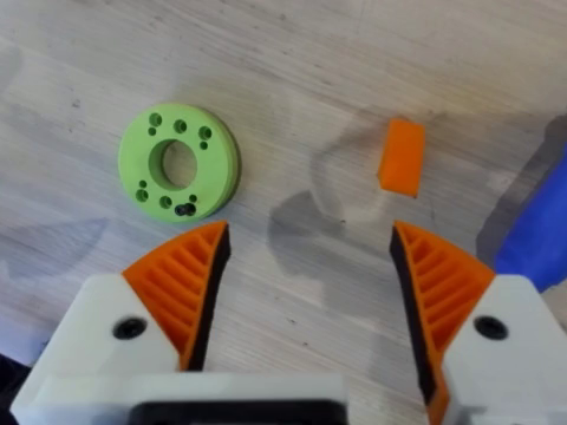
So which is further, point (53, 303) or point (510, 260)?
point (53, 303)

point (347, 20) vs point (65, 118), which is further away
point (65, 118)

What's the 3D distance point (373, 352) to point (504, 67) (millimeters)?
226

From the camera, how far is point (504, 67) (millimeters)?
281

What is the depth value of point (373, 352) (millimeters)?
336

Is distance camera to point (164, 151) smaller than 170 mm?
no

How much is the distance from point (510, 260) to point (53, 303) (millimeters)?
365

